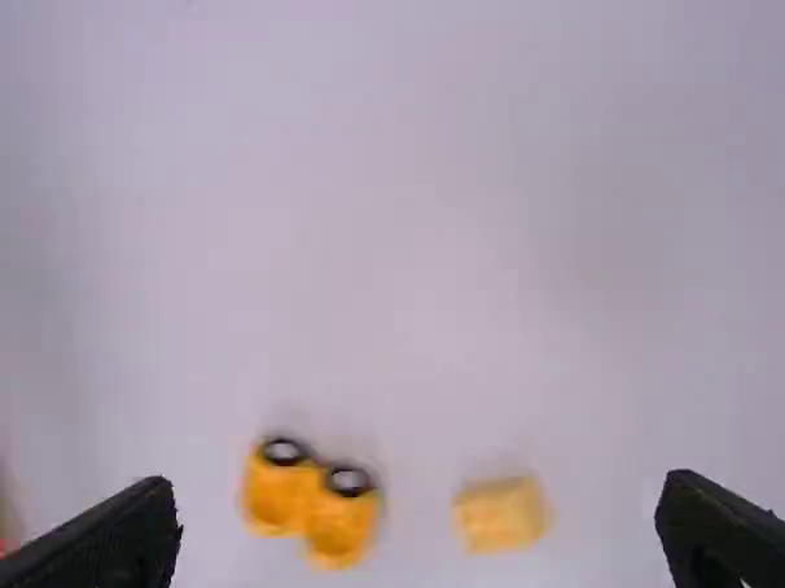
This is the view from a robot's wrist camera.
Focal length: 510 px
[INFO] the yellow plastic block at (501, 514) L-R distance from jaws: 47 mm right
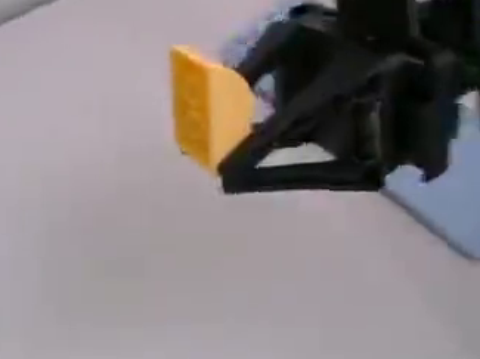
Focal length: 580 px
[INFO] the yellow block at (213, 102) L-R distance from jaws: 14 mm left
